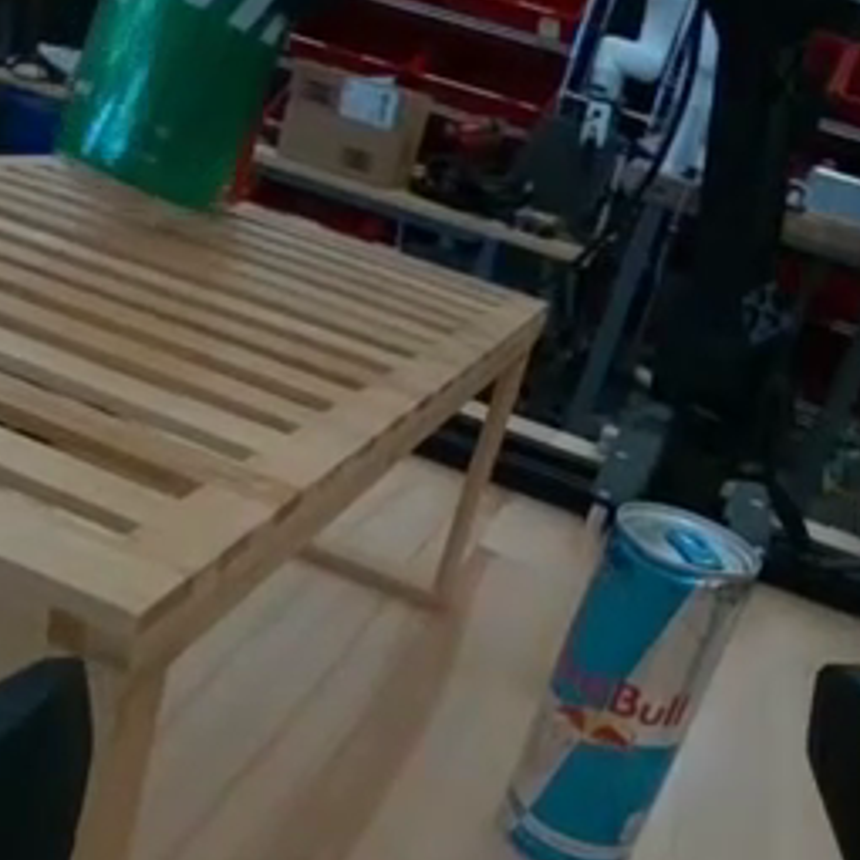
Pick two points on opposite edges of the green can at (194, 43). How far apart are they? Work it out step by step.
Real size ≈ 6.7 cm
Endpoints: (100, 12), (270, 68)
Apparent size = √((270 − 100)² + (68 − 12)²) = 179 px
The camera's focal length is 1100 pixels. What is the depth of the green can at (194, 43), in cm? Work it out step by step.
Depth = focal length × real size ÷ apparent size = 1100 × 6.7 ÷ 179 = 41.2 cm
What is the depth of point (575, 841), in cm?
40.6
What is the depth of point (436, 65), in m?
3.893
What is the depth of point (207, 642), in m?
0.499
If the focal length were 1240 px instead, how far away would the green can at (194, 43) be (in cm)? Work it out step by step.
Depth = focal length × real size ÷ apparent size = 1240 × 6.7 ÷ 179 = 46.4 cm
